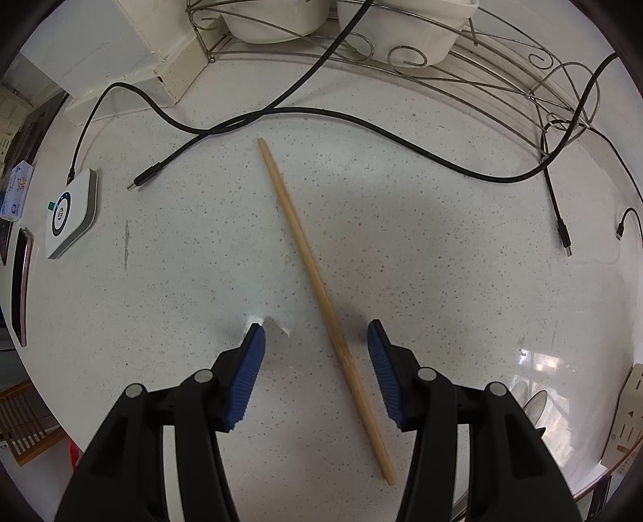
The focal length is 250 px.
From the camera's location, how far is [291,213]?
0.442ft

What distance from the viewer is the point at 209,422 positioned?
0.197 feet

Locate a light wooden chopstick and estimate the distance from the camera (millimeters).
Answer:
(318, 289), 131 millimeters

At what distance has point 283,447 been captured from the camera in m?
0.123

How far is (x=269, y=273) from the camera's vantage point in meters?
0.133

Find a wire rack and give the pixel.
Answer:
[477,83]

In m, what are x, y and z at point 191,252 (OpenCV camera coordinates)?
(-0.076, -0.010, 0.136)

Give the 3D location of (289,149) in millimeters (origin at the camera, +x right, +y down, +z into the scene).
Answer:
(-17, -74, 138)

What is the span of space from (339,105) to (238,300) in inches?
5.56

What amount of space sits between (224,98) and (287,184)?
98mm

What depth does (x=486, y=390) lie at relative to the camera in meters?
0.062

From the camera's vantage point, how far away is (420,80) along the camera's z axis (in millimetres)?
139

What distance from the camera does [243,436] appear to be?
0.410ft

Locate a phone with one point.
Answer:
(22, 285)

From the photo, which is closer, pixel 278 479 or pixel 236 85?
pixel 278 479

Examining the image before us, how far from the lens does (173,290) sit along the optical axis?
5.29 inches

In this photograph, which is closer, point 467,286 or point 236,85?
point 467,286

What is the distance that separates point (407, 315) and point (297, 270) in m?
0.065

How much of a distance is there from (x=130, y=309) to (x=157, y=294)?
0.031 m
